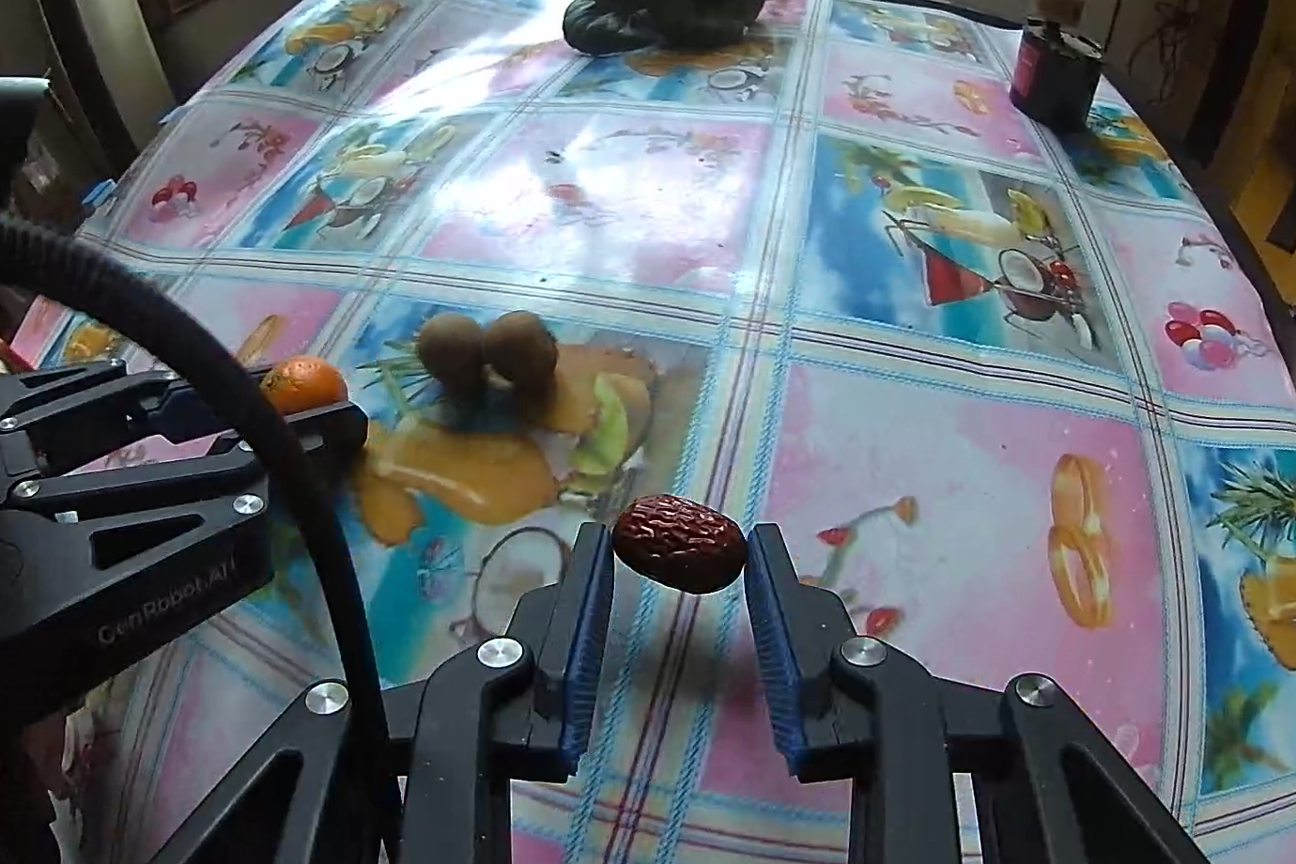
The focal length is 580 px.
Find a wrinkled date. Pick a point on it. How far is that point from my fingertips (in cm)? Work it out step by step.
Where the fingertips would meet: at (673, 557), depth ≈ 12.9 cm
Wrinkled date: at (687, 545), depth ≈ 11.4 cm
Ahead = object depth - fingertip depth = 11.4 - 12.9 = -1.5 cm
Right of the fingertips ≈ 0.3 cm
Down from the fingertips ≈ -0.7 cm
Straight-line distance = √(ahead² + right² + down²) = √((-1.5)² + 0.3² + (-0.7)²) = 1.7 cm
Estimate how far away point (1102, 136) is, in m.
0.268
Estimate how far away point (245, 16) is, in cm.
106.9
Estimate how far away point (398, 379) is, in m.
0.179
